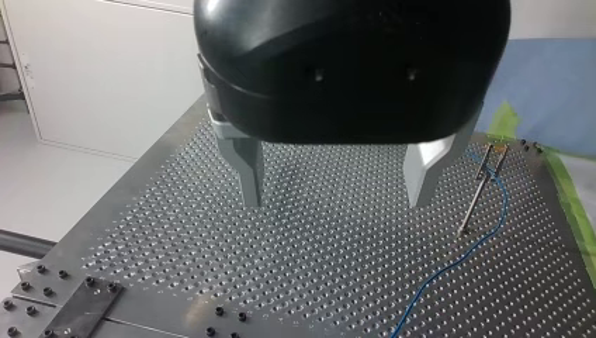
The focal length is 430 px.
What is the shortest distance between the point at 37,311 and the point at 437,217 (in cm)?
61.7

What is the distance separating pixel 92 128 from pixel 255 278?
62.15 inches

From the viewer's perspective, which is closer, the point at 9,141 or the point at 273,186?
the point at 273,186

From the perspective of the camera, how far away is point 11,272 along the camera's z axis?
1.463 m

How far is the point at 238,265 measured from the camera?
614mm

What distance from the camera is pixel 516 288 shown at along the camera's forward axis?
0.639m

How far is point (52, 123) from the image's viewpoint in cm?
190.1

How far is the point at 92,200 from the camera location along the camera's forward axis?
1.732 meters

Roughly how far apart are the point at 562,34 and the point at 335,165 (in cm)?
110.9

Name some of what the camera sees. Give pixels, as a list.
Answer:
- clip-topped post (477, 197)

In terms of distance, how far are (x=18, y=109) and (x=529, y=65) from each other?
235.3 centimetres

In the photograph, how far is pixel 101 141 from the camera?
1.907 m

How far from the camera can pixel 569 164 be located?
38.50 inches

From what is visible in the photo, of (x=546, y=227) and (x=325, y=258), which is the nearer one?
(x=325, y=258)

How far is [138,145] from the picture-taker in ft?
6.169

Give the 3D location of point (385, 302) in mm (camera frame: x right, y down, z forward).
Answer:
(114, 165, 590)

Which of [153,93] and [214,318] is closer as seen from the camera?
[214,318]

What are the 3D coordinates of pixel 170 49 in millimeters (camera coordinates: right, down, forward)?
(-486, -486, 1577)
